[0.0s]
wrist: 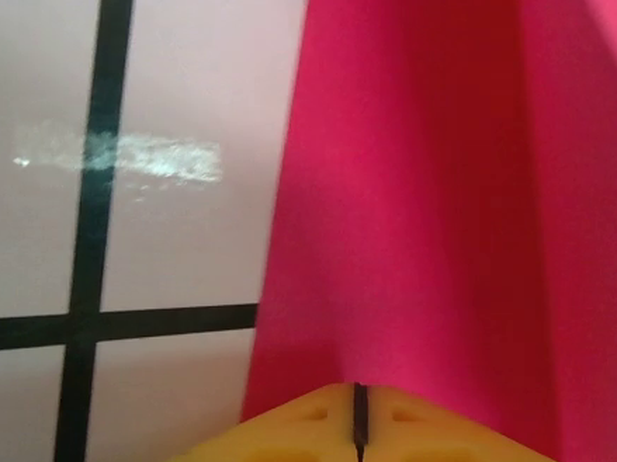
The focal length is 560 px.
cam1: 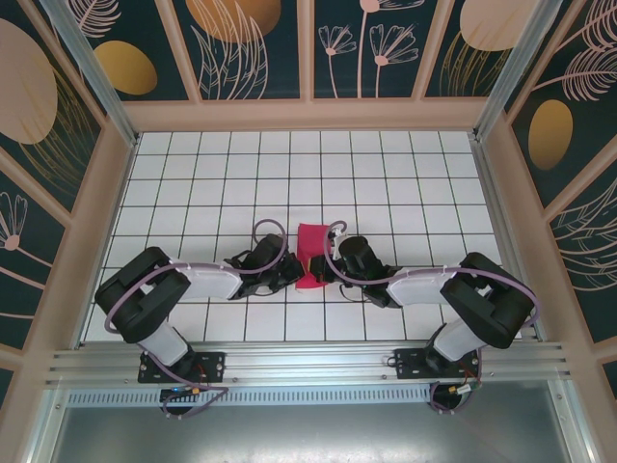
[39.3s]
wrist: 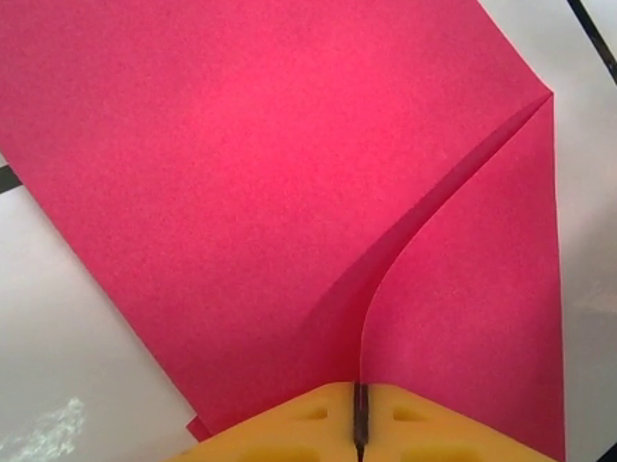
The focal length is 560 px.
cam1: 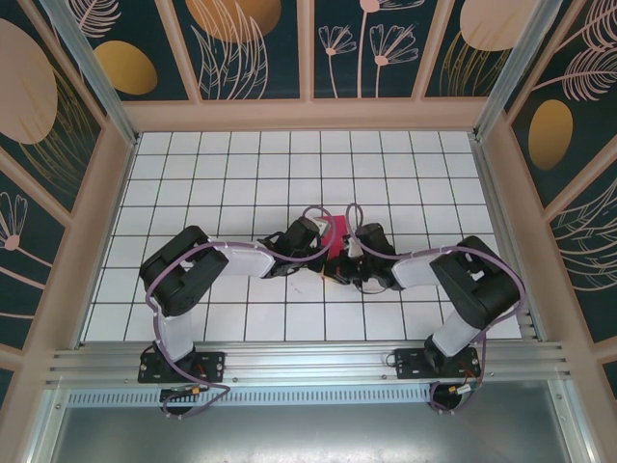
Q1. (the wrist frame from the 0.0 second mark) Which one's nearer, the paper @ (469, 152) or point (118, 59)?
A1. Between point (118, 59) and the paper @ (469, 152), the nearer to the camera turns out to be point (118, 59).

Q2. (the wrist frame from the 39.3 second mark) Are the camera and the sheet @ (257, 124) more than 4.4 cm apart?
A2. Yep.

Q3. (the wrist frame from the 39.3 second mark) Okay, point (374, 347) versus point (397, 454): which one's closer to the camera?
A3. Of point (374, 347) and point (397, 454), the lower depth value goes to point (397, 454).

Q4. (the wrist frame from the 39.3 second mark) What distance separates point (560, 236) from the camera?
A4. The picture puts point (560, 236) at a depth of 11.5 cm.

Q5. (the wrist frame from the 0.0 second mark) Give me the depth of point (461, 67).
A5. The picture puts point (461, 67) at a depth of 10.4 cm.

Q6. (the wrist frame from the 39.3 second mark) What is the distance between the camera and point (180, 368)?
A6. The picture puts point (180, 368) at a depth of 9.3 cm.

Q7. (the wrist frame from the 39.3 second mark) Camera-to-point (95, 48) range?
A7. From the lens, point (95, 48) is about 9.8 cm away.

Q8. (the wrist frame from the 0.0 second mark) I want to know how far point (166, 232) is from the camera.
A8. Looking through the camera, point (166, 232) is about 7.8 cm away.

